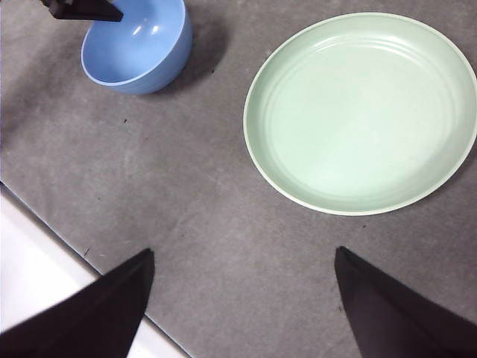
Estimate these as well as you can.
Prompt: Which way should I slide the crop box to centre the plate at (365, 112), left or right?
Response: Right

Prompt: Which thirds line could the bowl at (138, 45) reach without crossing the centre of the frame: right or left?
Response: Left

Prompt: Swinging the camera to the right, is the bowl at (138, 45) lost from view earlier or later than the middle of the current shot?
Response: Earlier

